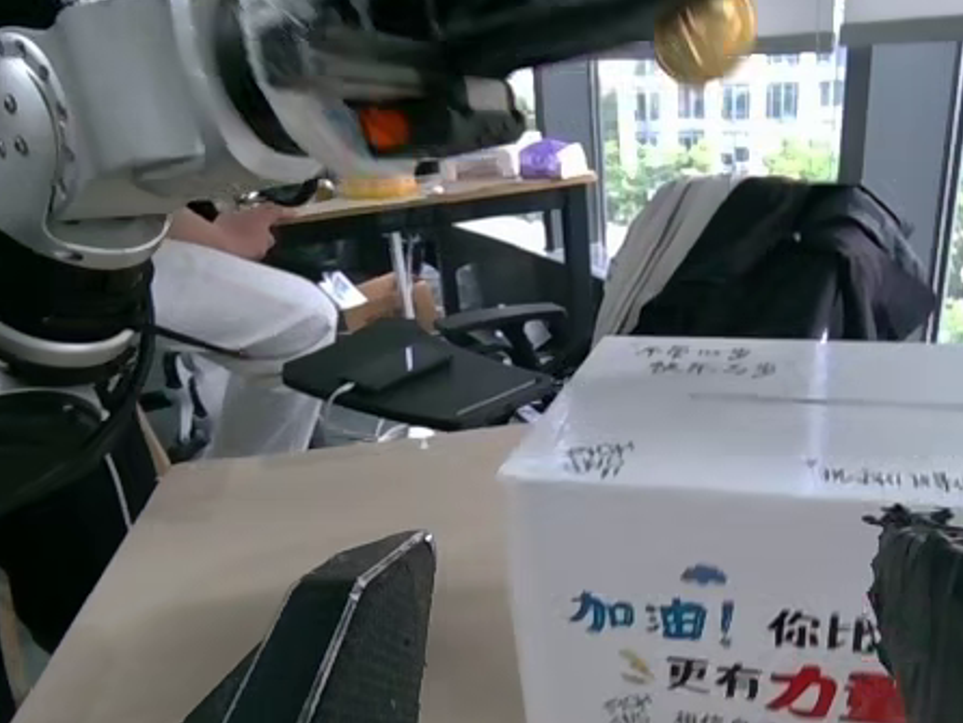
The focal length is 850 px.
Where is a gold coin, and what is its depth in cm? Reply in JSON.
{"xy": [704, 24], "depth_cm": 19.2}
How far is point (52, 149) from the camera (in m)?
0.259
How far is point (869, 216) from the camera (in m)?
0.892
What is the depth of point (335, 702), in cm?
7.0
